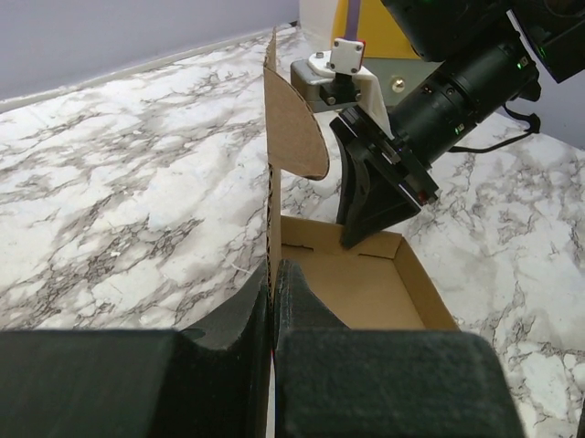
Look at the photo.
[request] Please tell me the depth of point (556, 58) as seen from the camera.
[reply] 22.8 cm or so.
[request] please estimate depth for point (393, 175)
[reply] Its depth is about 28.0 cm.
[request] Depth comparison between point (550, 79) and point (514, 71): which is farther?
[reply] Point (550, 79), it's more distant.
